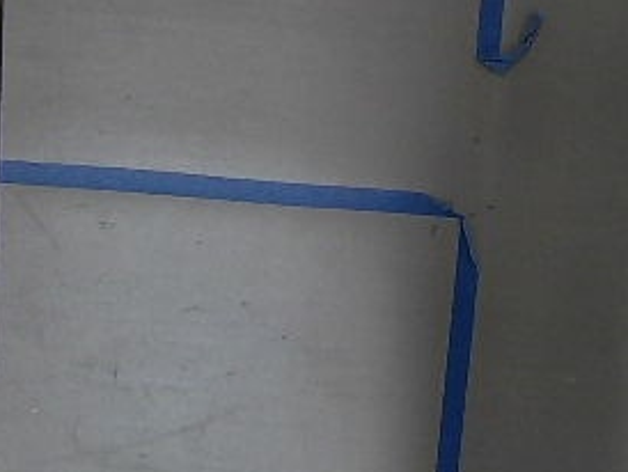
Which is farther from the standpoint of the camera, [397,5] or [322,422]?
[322,422]

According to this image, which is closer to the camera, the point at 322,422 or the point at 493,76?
the point at 493,76

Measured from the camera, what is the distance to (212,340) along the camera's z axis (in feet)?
1.567

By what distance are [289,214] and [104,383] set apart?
113 millimetres

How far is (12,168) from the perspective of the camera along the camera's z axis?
468mm

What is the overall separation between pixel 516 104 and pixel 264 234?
0.123 m

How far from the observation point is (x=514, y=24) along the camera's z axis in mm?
442

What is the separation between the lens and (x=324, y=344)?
475 mm

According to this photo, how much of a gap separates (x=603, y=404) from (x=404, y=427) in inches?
3.54

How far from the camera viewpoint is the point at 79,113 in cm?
46.1

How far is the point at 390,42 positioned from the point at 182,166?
0.342 ft

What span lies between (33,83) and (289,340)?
15.6 cm

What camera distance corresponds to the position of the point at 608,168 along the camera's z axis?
0.452m

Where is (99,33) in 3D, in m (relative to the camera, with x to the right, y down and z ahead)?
(-0.090, -0.086, 0.454)

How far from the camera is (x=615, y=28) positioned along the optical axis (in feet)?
1.443

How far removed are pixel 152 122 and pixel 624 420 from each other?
24.7 cm

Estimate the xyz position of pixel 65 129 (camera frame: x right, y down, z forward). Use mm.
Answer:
(-106, -46, 463)

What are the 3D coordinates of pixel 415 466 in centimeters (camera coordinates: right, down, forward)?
(4.6, 10.4, 48.3)

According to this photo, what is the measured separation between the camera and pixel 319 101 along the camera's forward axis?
454 millimetres

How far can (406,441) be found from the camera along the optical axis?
481 mm
